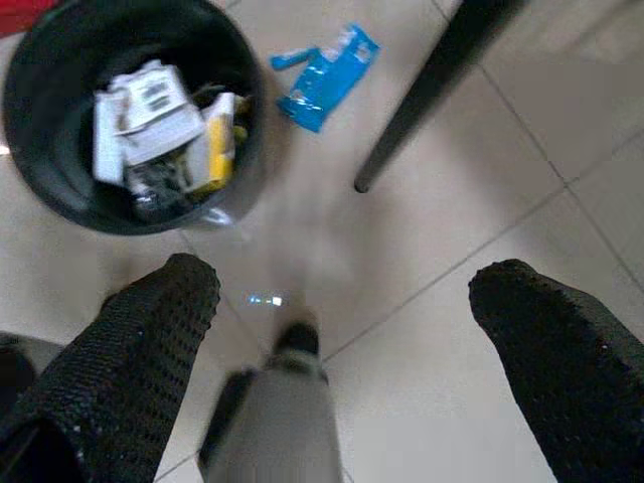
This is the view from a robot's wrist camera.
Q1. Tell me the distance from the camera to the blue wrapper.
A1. around 0.62 m

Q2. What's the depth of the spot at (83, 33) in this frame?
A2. around 0.45 m

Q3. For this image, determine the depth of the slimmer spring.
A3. not in the image

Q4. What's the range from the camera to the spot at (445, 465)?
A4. around 0.64 m

